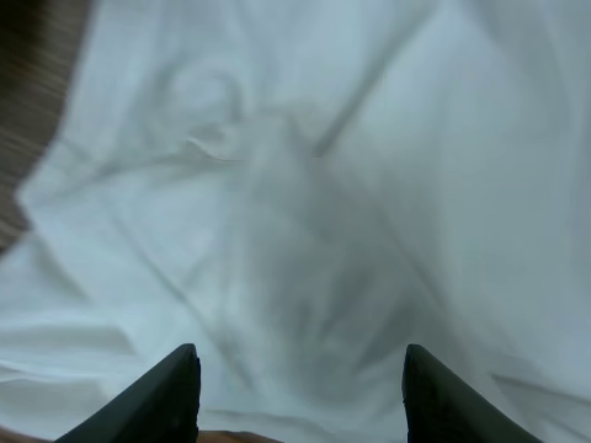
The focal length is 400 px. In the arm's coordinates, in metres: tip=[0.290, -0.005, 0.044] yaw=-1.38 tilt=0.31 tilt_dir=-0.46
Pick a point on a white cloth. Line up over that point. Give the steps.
White cloth: at (349, 179)
Going straight down, the gripper lands at: (272, 279)
Gap right in the image ≈ 0.029 m
Gap up in the image ≈ 0.038 m
Image right, in the arm's axes = (cos(yaw), sin(yaw)) = (cos(-1.38), sin(-1.38)) = (0.190, -0.982)
Image up, in the arm's axes = (-sin(yaw), cos(yaw)) = (0.982, 0.190)
Move = gap right × image right + gap up × image up = 0.029 × (0.190, -0.982) + 0.038 × (0.982, 0.190) = (0.043, -0.021) m
New position = tip + move = (0.290, -0.005) + (0.043, -0.021) = (0.333, -0.026) m
Length of the move = √(0.043² + (-0.021)²) = 0.048 m
Lined up already (within 0.02 m)? 0.048 ≥ 0.02, so no
